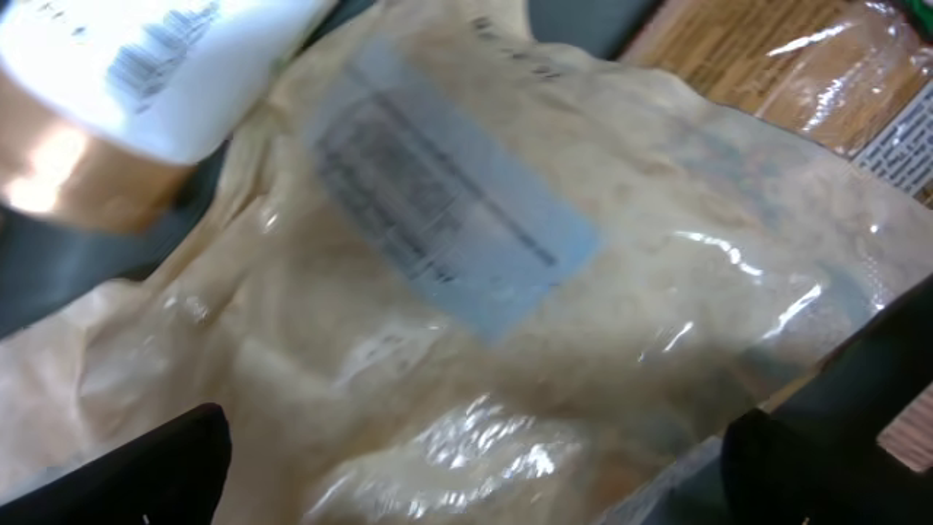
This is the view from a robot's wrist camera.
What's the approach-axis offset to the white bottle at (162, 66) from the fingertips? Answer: 0.045 meters.
